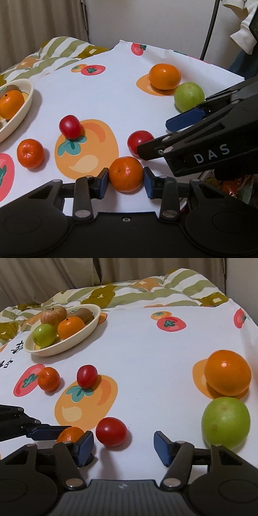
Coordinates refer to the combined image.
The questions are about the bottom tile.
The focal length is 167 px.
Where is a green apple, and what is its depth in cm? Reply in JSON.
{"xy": [226, 422], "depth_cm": 12.1}
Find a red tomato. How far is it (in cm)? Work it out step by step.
Position in the image: (111, 431)
Opposite edges: (95, 428), (126, 436)
Size in pixels = sqrt((126 - 95)^2 + (436 - 428)^2) = 32 px
True size: about 3.3 cm
Distance = focal length * true size / size in pixels = 167 * 3.3 / 32 = 17.2 cm
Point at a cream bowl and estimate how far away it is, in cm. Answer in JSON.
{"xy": [83, 335], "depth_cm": 30.1}
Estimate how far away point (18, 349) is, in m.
0.41
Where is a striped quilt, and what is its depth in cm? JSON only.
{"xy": [142, 289], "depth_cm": 83.3}
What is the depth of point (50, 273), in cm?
106.5
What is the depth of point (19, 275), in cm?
107.4
